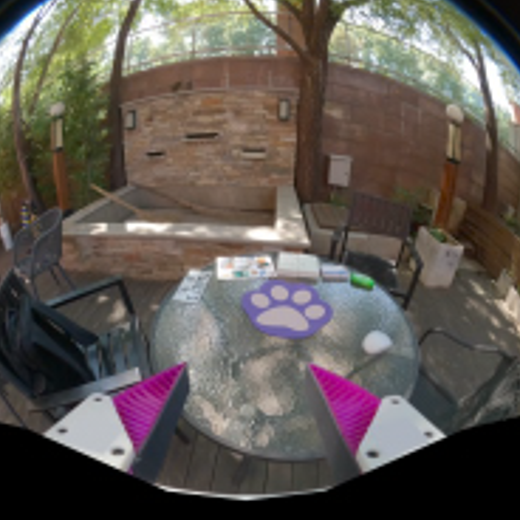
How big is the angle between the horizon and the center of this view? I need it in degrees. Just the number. 28
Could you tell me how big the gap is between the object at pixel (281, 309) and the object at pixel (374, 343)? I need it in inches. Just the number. 4.9
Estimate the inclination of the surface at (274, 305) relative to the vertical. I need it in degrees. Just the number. 88
